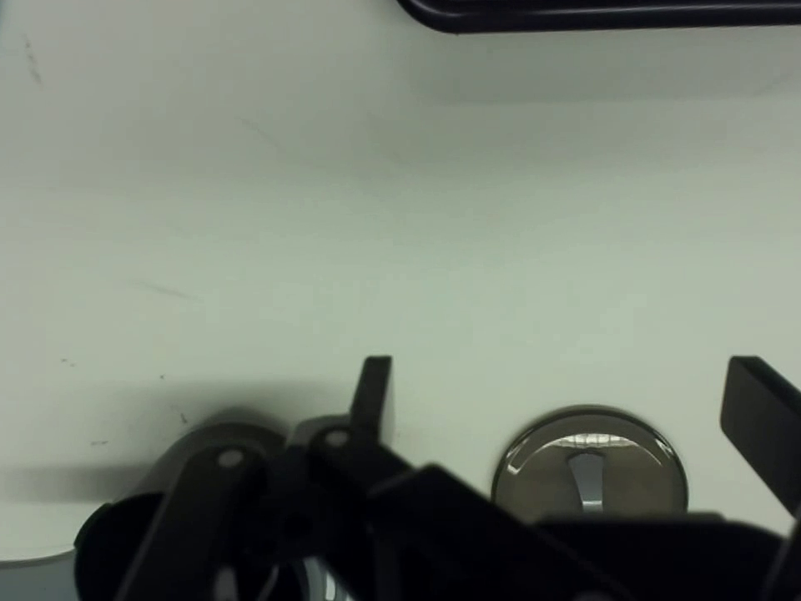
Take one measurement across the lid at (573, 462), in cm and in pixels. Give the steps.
True size ≈ 10.2 cm
Endpoints: (499, 467), (676, 457)
Size in the image = √((676 − 499)² + (467 − 457)²) = 177 px
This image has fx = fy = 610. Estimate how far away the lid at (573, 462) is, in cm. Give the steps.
Distance from the camera = focal length × true size ÷ size in the image = 610 × 10.2 ÷ 177 = 35.2 cm
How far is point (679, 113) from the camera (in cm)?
31.1
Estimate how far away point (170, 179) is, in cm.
33.6
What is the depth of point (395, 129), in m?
0.322
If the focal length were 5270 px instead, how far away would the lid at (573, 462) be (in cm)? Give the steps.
Distance from the camera = focal length × true size ÷ size in the image = 5270 × 10.2 ÷ 177 = 303.7 cm
